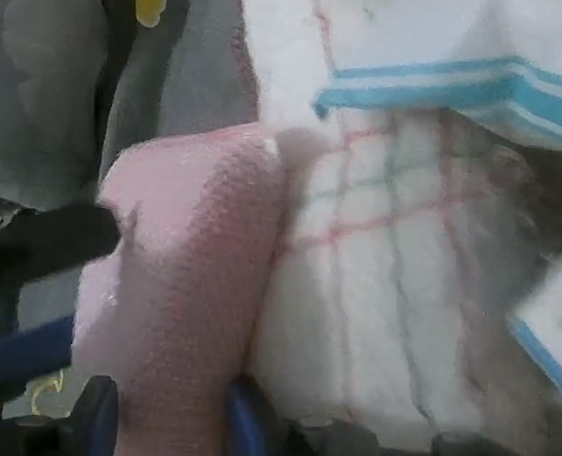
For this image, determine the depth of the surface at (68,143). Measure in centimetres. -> 34.2 cm
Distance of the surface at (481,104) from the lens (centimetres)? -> 12.8 cm
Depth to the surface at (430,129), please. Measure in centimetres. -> 15.1 cm
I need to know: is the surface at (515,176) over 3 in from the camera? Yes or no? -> yes
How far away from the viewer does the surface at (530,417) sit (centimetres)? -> 13.0 cm
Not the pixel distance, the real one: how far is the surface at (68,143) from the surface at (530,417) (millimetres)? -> 285 mm
